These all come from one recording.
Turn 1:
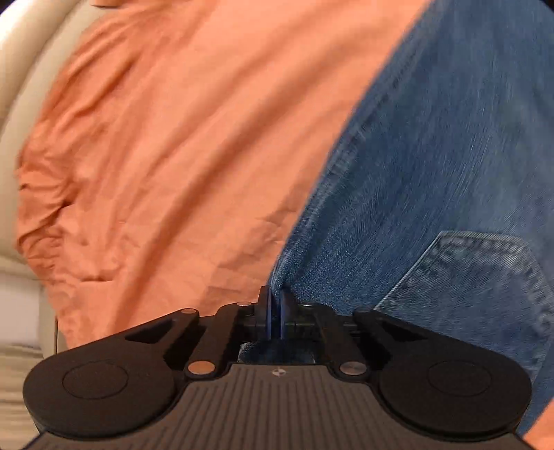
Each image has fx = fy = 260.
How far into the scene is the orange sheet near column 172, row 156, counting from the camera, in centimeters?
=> 27.8 cm
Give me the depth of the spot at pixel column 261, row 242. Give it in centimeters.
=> 19.8 cm
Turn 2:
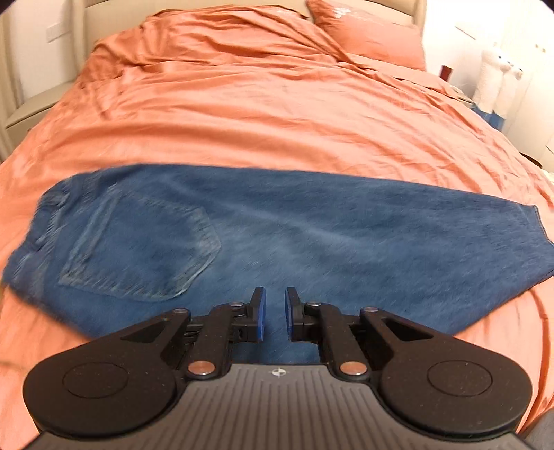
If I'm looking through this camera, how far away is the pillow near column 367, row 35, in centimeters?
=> 88.8 cm
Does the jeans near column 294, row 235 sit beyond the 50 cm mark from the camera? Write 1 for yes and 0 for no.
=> 0
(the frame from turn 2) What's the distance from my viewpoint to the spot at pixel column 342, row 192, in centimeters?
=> 32.8 cm
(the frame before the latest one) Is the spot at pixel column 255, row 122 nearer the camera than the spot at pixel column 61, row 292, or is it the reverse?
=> The spot at pixel column 255, row 122
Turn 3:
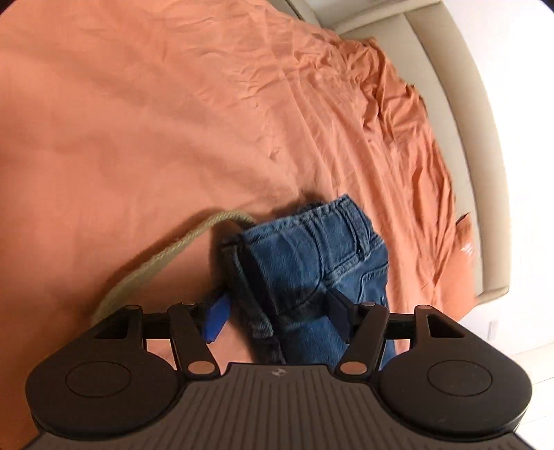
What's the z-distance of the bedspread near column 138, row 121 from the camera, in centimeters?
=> 9.5 cm
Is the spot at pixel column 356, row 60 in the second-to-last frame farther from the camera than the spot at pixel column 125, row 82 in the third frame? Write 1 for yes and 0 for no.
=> 1
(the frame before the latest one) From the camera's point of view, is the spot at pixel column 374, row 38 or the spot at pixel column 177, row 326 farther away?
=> The spot at pixel column 374, row 38
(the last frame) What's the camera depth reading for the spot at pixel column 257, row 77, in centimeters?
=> 19.2 cm
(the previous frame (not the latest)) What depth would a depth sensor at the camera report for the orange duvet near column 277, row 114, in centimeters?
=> 45.6 cm
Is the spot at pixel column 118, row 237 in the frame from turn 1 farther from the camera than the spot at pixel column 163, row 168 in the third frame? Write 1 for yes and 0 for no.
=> 1
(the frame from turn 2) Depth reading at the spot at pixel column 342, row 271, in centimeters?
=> 25.8 cm
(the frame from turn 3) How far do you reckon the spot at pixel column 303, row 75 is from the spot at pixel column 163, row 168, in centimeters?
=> 29.6 cm
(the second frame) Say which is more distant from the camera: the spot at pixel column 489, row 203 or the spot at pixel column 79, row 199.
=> The spot at pixel column 489, row 203
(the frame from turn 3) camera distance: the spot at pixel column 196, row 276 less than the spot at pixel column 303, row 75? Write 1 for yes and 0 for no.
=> 1
